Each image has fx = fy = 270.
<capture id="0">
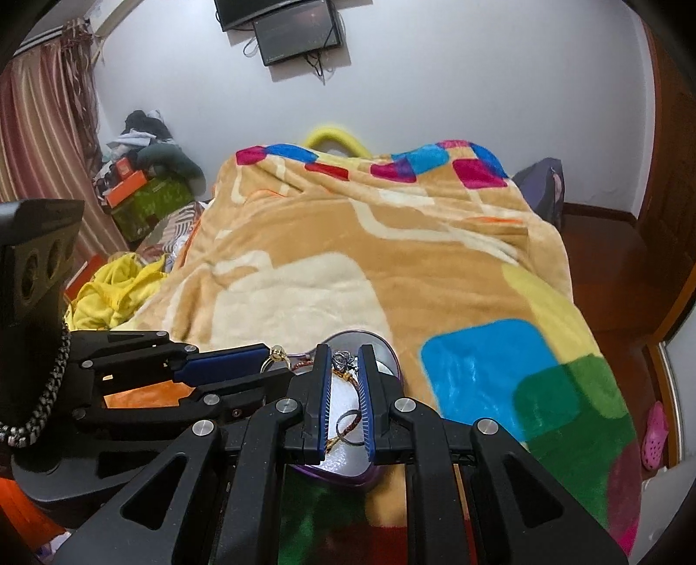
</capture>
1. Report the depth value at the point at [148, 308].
12.3 in
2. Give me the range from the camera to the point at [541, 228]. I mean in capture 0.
13.6 in
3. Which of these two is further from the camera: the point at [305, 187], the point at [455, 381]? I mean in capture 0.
the point at [305, 187]
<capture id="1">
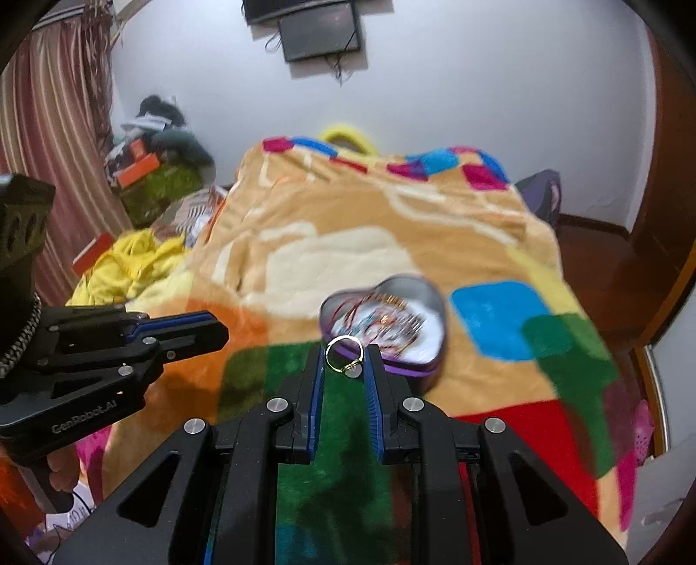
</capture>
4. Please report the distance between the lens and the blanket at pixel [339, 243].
13.2 in
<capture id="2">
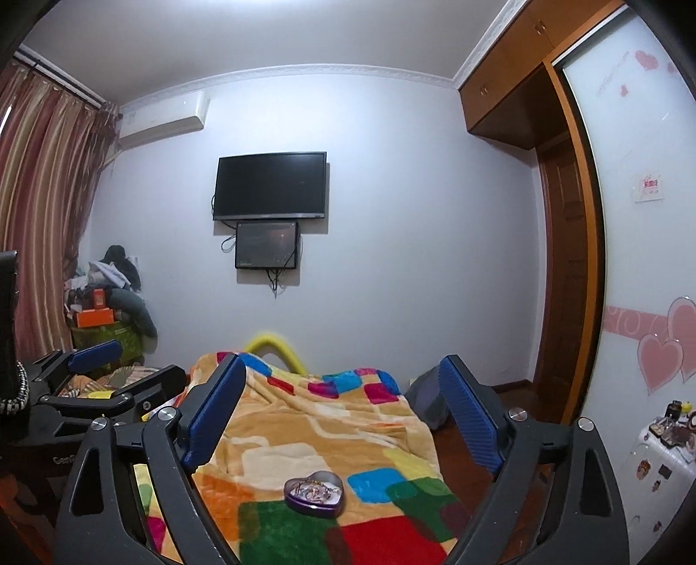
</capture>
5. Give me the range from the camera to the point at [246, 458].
17.7 in
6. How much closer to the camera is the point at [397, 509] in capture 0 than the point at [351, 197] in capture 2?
60.5 in
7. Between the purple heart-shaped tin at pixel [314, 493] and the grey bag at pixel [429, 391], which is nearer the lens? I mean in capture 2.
the purple heart-shaped tin
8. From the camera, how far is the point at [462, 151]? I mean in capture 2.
64.8 in
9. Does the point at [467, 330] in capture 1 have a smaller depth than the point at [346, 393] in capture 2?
yes
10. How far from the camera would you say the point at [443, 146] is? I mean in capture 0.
22.8 in
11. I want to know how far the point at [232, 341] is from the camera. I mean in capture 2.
65.9 in
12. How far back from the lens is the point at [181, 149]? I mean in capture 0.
54.8 in
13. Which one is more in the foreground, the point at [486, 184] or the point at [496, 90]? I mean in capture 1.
the point at [486, 184]
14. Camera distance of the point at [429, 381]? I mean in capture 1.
6.5 in
